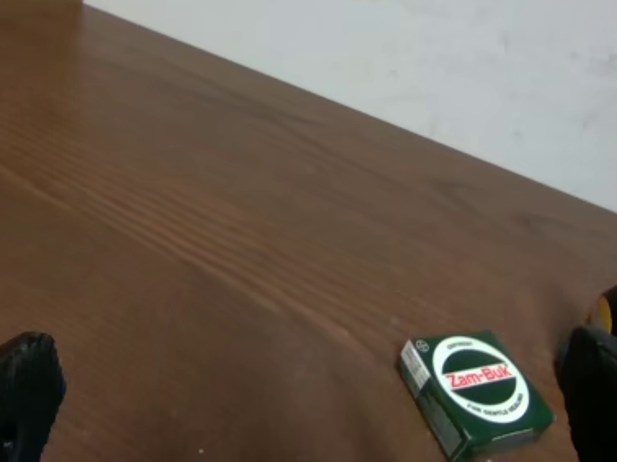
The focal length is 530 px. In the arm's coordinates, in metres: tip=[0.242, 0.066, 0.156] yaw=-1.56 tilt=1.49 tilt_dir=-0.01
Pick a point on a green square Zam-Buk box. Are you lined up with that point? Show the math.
Green square Zam-Buk box: at (482, 405)
Where the gripper would land, going straight down: below the picture
Error right in the picture ≈ 0.140 m
Error up in the picture ≈ 0.111 m
Picture right, in the arm's axes = (cos(yaw), sin(yaw)) = (cos(-1.56), sin(-1.56)) = (0.011, -1.000)
Picture up, in the arm's axes = (-sin(yaw), cos(yaw)) = (1.000, 0.011)
Move = error right * picture right + error up * picture up = 0.140 * (0.011, -1.000) + 0.111 * (1.000, 0.011) = (0.113, -0.139) m
Goal = tip + move = (0.242, 0.066) + (0.113, -0.139) = (0.355, -0.073) m
Length of the move = sqrt(0.113^2 + (-0.139)^2) = 0.179 m
Lined up (within 0.02 m)? 0.179 >= 0.02, so no
